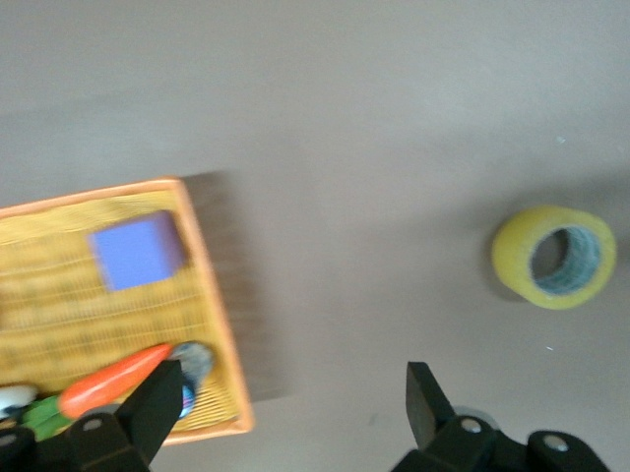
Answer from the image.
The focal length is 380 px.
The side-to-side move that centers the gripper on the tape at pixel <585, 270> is 30.2 cm right.
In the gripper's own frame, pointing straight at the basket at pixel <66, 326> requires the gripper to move down.
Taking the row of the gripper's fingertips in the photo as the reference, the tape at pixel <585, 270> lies above it.
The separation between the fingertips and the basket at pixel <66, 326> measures 40.3 cm.
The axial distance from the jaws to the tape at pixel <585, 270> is 25.1 cm.
